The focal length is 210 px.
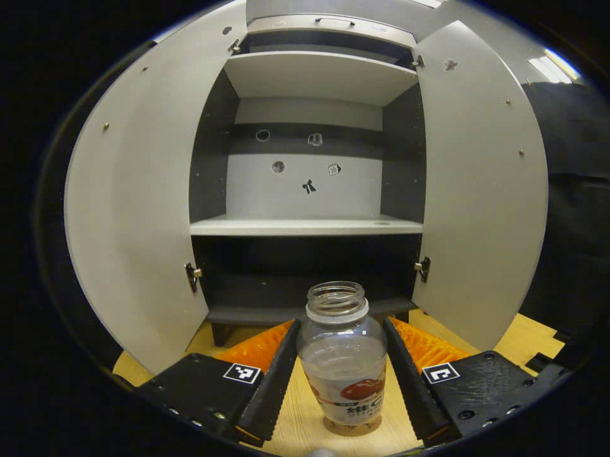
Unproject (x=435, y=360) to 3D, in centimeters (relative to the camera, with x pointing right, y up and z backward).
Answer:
(6.1, -7.8, -6.6)

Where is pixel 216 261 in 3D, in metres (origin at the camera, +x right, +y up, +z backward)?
(-0.219, -0.089, -0.457)

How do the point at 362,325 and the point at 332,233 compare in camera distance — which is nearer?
the point at 362,325

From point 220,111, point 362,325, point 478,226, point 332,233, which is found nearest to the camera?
point 362,325

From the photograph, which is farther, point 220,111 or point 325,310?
point 220,111

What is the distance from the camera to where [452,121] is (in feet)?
0.790

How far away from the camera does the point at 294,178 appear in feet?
1.858

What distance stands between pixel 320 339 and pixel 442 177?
0.355 meters

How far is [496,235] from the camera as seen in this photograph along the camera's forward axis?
0.589 ft

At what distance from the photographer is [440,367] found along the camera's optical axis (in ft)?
0.177

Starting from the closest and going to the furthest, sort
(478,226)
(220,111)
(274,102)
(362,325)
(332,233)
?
(362,325) → (478,226) → (332,233) → (220,111) → (274,102)

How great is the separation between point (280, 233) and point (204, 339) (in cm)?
39.5

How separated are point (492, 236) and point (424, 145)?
0.266 meters

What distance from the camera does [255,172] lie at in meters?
0.556

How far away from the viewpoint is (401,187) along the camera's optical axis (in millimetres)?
456

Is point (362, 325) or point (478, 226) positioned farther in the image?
point (478, 226)

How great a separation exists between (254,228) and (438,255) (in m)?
0.322

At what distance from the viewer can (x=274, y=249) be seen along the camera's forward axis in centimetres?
57.0

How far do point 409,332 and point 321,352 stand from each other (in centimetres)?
6.1

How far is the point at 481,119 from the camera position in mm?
176

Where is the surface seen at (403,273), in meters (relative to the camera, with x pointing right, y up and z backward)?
(0.222, -0.120, -0.413)

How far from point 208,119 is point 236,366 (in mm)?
464

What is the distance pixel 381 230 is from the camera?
1.089 ft
